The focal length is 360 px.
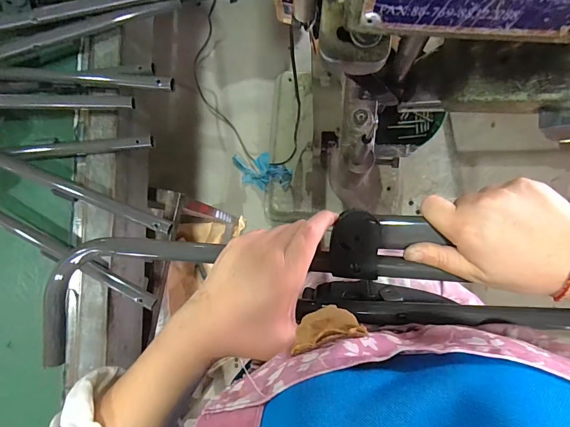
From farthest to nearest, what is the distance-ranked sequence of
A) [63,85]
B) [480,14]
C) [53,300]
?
[63,85] → [53,300] → [480,14]

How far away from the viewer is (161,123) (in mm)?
1444

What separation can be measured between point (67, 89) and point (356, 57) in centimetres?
51.3

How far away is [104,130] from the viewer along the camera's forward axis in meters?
0.532

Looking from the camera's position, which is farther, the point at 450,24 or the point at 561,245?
the point at 561,245

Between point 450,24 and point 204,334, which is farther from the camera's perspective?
point 204,334

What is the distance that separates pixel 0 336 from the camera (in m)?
0.558

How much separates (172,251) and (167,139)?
107.8 cm

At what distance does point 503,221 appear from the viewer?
255 millimetres

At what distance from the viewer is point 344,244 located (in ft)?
0.986

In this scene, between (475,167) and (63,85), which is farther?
(475,167)

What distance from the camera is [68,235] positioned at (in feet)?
1.734

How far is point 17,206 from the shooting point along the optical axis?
1.799 ft

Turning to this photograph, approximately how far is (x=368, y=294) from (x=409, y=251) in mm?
73

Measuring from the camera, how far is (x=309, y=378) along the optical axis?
18.5 cm

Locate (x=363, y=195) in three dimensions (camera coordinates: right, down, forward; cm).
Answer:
(26.0, -5.8, 119.3)

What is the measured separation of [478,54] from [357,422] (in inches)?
7.34

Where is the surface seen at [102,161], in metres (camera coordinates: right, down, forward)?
(-0.266, -0.076, 0.525)

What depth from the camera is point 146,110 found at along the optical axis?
4.748 ft

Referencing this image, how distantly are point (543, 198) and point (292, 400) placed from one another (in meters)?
0.224

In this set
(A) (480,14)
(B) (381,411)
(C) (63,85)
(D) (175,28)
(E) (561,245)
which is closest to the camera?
(A) (480,14)

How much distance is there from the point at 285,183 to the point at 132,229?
752 mm

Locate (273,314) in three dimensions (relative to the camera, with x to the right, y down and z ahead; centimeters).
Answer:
(-0.9, 7.5, 26.7)
